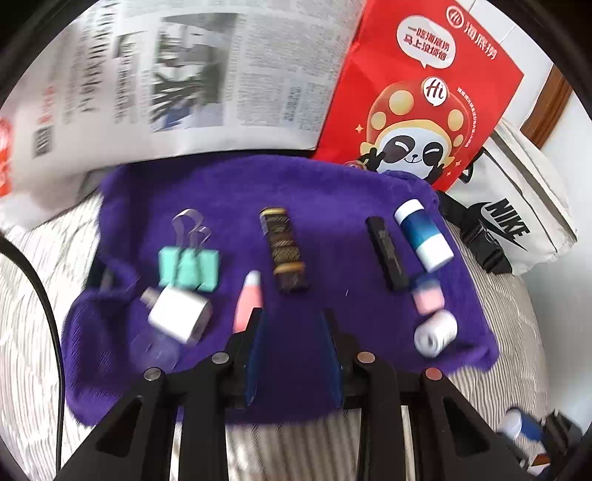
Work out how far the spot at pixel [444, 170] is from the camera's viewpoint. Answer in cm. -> It's 24.5 centimetres away.
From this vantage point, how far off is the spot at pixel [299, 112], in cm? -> It's about 17.5 centimetres away.
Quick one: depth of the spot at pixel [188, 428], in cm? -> 4.2 centimetres from the camera.
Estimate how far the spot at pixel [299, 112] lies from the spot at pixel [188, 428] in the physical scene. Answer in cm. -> My estimate is 22.2 centimetres.
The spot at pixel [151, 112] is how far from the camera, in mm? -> The depth is 121 millimetres.
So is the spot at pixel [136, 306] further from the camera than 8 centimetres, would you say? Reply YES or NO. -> YES.
